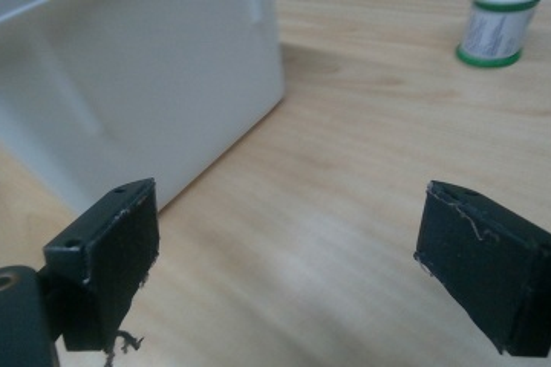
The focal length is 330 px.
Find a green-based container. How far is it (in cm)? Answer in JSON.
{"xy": [489, 49], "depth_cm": 21.7}
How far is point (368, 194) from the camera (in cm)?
17.5
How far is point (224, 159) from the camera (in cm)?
21.5
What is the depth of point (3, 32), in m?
0.10
